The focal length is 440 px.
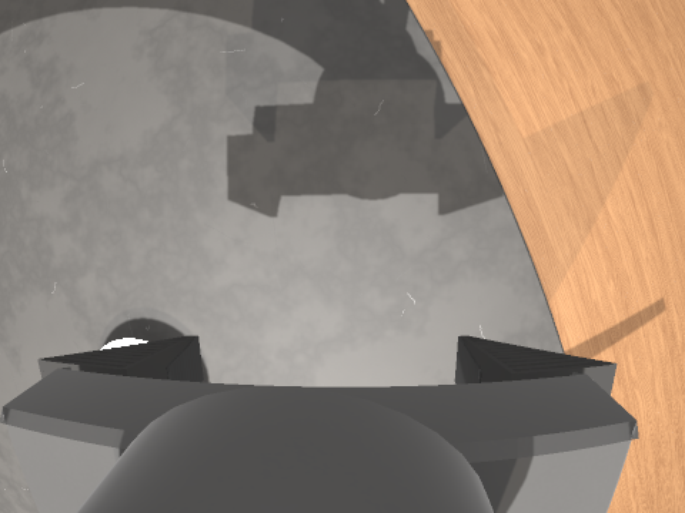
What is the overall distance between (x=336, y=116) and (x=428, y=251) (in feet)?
0.337

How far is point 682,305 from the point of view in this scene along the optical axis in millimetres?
987

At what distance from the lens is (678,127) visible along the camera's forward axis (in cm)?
92.0

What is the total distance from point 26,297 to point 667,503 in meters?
1.814

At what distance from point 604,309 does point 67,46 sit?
117.9 cm

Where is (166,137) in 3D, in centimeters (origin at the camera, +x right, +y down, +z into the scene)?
(-11.6, -7.8, 26.7)

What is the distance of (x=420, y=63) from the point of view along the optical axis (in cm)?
25.9

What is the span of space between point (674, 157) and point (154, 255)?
4.057 ft

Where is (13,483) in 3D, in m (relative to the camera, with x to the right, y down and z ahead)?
(-0.328, 0.229, 0.314)

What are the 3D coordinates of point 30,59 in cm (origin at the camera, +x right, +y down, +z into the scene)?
(-24.1, -15.4, 25.9)

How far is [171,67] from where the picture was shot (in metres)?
0.261

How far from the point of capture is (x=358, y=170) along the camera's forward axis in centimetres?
26.9

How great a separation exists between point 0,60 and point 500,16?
1.002m

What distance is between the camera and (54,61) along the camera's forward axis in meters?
0.259

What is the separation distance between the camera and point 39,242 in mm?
279

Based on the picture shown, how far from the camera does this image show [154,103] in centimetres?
26.4

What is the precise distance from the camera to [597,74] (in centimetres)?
90.9
